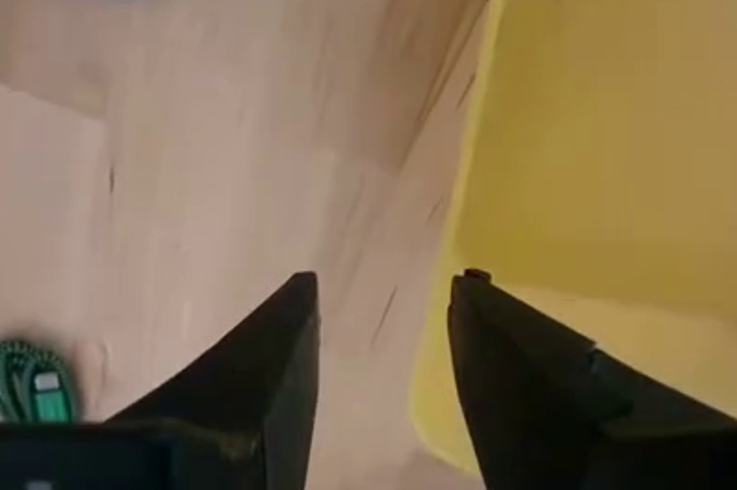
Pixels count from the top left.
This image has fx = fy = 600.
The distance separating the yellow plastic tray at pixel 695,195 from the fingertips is 10.7 cm.
